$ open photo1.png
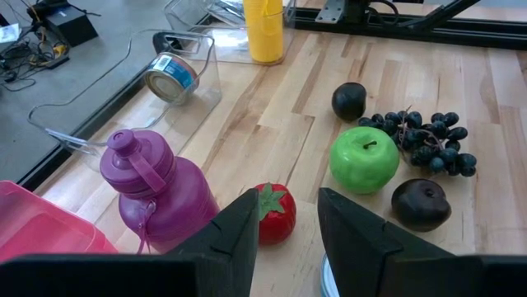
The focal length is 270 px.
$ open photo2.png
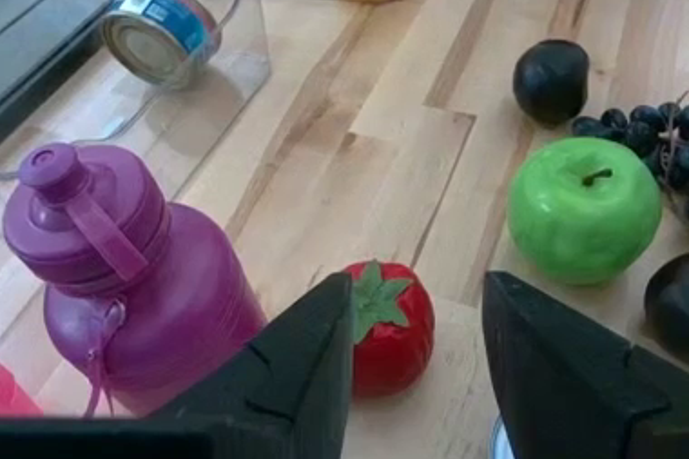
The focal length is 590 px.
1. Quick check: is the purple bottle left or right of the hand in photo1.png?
Left.
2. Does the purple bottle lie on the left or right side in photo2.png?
Left.
